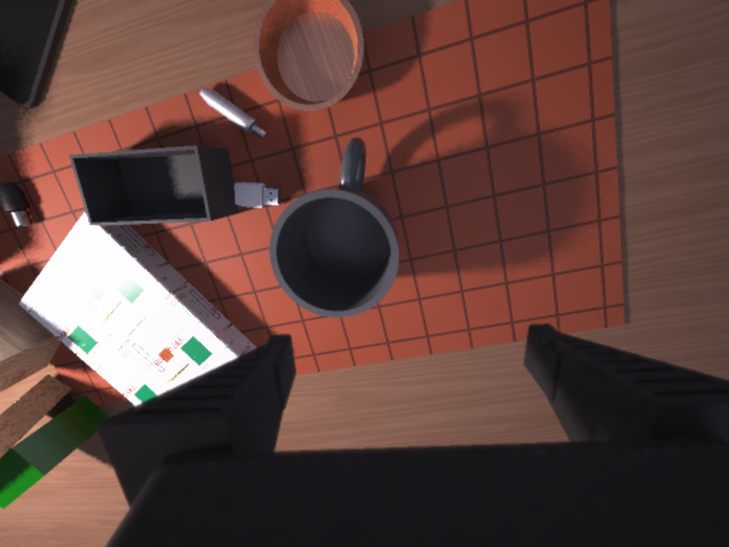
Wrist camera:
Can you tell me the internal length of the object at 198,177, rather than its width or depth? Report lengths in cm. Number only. 8.9
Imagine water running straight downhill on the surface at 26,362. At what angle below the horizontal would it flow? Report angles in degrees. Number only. 90
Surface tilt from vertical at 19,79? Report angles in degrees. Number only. 90
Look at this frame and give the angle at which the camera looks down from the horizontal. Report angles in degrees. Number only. 71
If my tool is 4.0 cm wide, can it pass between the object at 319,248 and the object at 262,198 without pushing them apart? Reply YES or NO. NO
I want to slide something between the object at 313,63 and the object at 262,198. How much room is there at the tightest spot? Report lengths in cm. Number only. 5.8
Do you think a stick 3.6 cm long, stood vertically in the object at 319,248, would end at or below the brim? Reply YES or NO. YES
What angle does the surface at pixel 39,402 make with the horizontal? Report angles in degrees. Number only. 90
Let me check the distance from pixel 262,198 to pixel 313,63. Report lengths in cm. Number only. 9.9
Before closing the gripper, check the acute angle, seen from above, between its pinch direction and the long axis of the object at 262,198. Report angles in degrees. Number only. 7
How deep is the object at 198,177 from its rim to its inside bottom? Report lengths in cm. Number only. 3.8
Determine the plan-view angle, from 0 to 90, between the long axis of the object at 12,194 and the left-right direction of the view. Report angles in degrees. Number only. 81
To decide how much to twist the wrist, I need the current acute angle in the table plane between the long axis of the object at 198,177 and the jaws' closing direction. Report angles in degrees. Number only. 0
